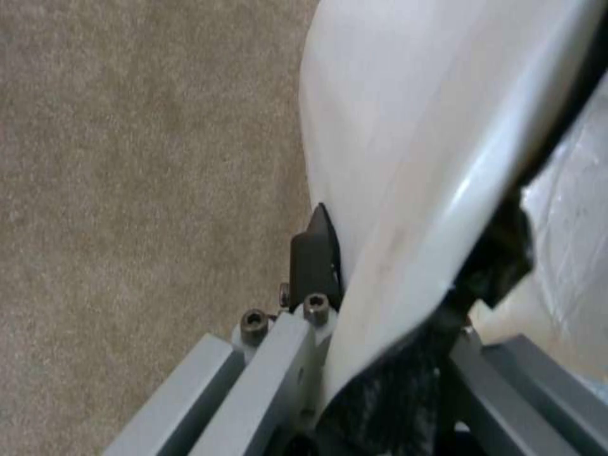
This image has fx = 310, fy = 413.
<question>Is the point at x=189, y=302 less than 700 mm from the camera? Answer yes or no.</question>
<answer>Yes.</answer>
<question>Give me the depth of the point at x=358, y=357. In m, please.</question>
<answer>Maybe 0.078 m.</answer>
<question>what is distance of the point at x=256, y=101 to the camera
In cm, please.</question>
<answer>Roughly 39.3 cm from the viewpoint.</answer>
